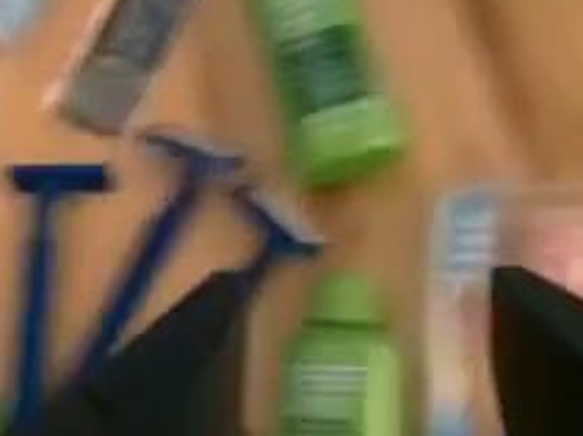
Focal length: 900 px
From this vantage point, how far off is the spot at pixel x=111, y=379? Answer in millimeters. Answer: 76 mm
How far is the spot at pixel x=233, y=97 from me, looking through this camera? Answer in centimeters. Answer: 32.5 cm
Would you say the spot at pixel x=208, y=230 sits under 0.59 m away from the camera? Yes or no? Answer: Yes
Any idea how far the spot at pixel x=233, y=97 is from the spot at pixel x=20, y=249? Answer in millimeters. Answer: 93 mm
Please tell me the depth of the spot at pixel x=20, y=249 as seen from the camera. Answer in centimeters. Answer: 32.5 cm
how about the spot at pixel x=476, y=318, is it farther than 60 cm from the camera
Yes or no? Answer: No
